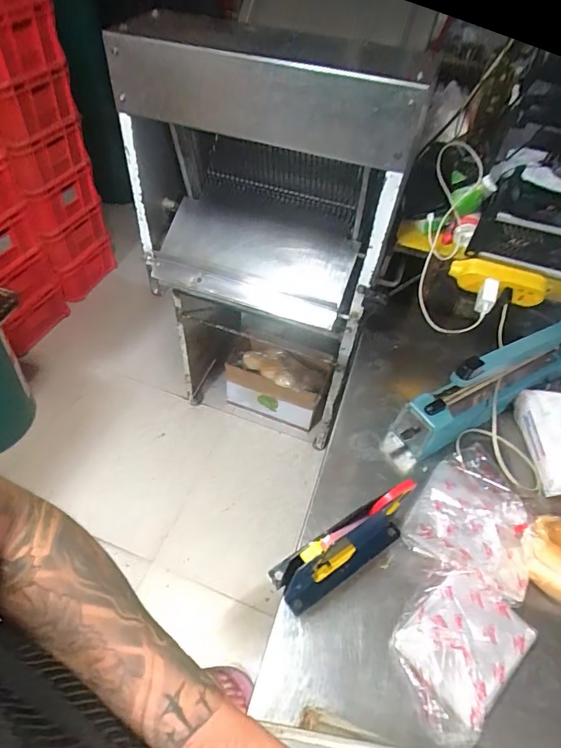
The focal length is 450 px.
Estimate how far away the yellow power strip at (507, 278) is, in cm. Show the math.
Opposite edges: (449, 268), (546, 294)
Real span ≈ 18.1 cm
Span in pixels = √((546 - 449)² + (294 - 268)²) = 100 px
Distance = focal length · real span / span in pixels = 450 · 18.1 / 100 = 81.5 cm
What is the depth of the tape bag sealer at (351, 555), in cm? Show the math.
Opposite edges: (276, 589), (416, 485)
Real span ≈ 24.0 cm
Span in pixels = √((416 - 276)² + (589 - 485)²) = 174 px
Distance = focal length · real span / span in pixels = 450 · 24.0 / 174 = 62.1 cm
